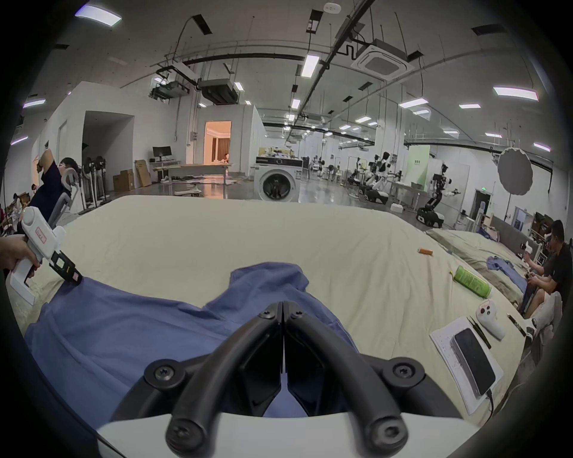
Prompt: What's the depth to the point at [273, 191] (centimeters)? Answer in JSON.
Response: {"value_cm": 218.8}

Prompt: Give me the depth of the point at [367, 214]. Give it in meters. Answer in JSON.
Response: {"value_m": 0.907}

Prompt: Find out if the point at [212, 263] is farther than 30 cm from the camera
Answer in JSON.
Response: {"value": true}

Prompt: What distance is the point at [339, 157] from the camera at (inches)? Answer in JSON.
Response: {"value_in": 296.8}

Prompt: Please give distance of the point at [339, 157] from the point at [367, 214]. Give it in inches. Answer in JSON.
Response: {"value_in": 305.0}

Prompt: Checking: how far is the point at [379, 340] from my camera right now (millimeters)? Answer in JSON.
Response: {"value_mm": 221}

